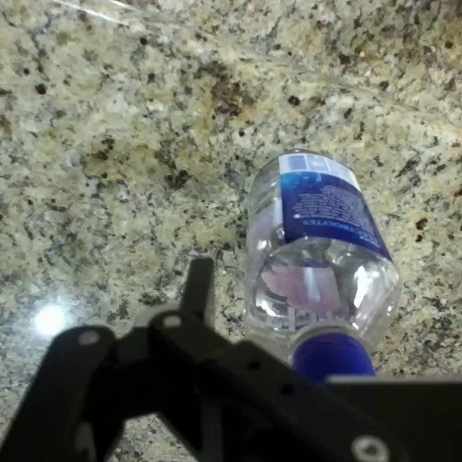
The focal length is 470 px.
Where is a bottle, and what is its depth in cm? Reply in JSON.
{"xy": [321, 271], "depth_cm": 19.0}
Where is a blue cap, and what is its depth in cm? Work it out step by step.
Pixel: (329, 355)
Opposite edges: (292, 361), (367, 352)
Size in the image = √((367 − 292)² + (361 − 352)²) = 76 px
True size ≈ 2.8 cm
Depth = focal length × true size ÷ size in the image = 470 × 2.8 ÷ 76 = 17.3 cm
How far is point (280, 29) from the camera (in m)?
0.378
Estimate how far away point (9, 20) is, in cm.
26.8
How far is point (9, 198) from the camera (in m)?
0.320
